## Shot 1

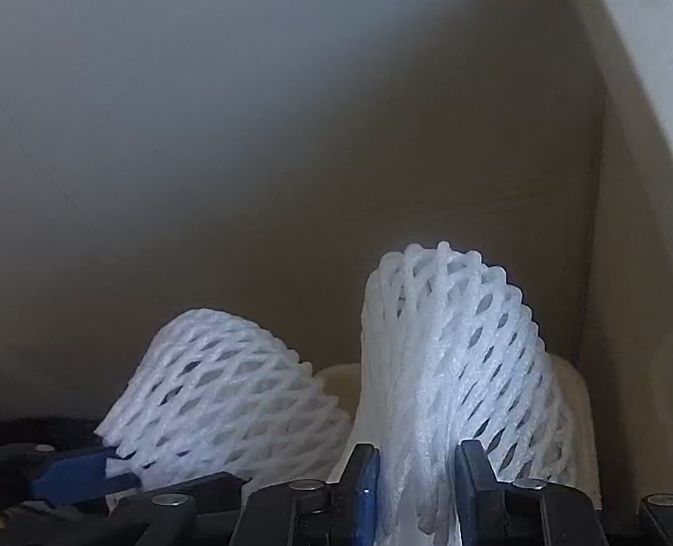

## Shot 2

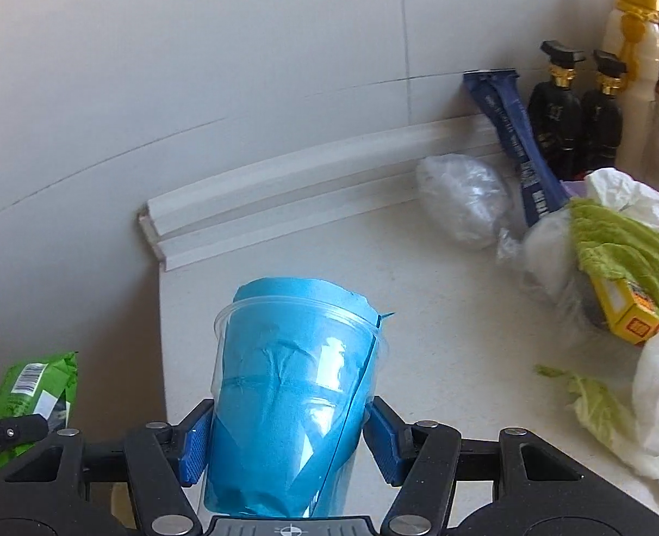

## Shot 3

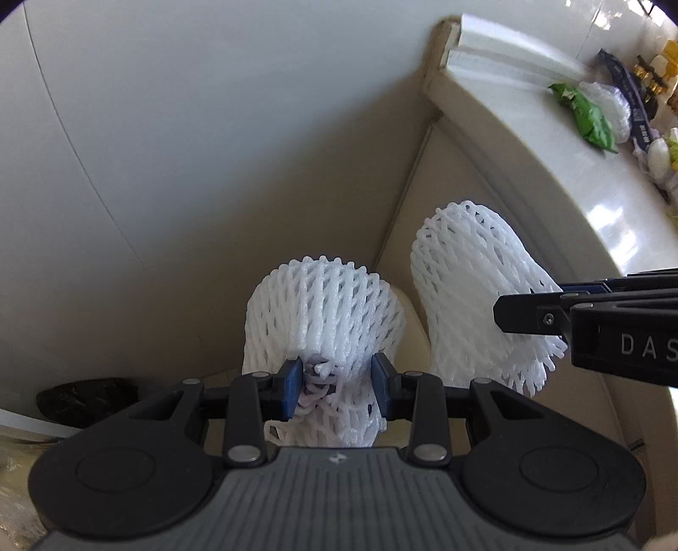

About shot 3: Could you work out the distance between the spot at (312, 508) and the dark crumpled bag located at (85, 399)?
773 mm
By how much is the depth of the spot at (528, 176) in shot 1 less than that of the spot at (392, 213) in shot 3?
112 mm
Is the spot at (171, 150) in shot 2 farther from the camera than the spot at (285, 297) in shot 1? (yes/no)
No
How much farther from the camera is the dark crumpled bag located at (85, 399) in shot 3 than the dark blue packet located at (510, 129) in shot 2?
212 mm
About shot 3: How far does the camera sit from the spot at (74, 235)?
234 mm
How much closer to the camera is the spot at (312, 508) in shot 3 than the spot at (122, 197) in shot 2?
260 mm
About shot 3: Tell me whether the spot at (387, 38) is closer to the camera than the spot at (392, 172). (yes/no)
Yes
